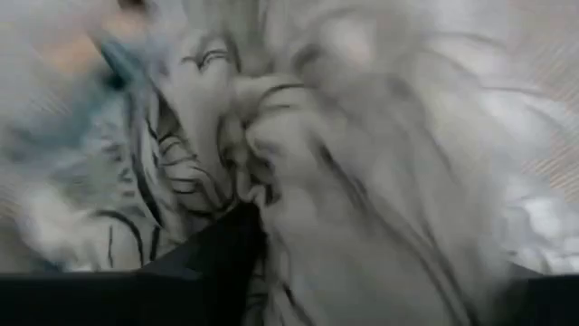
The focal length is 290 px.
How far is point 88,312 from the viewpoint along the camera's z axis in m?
0.04

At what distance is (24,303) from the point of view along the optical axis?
35 millimetres

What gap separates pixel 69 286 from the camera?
3.5 centimetres

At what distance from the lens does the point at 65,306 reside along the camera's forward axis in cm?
3.5

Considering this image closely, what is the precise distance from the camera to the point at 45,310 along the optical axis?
3.5 cm
